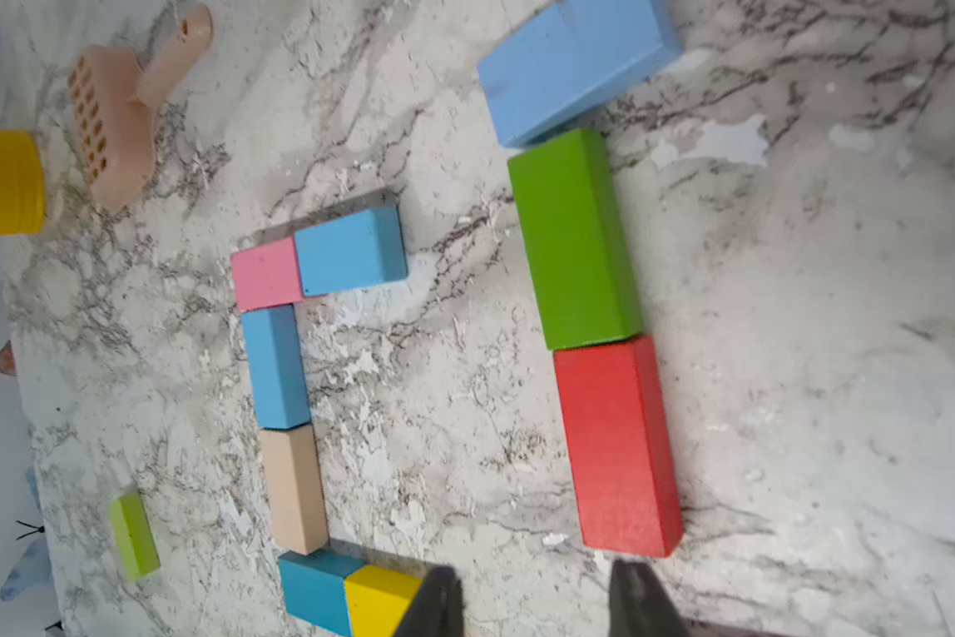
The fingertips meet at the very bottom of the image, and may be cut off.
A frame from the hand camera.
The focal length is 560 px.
**Question:** Tell me which way, left or right, the TCP should go for the tan scoop at x=113, y=115.
**Answer:** left

**Question:** Along the approach direction, how far is the tan scoop at x=113, y=115 past the fingertips, in cm?
**Answer:** 29.3 cm

**Question:** Which direction, up or down in its own view, must the hand go to point right at the tan scoop at x=113, y=115?
**Answer:** up

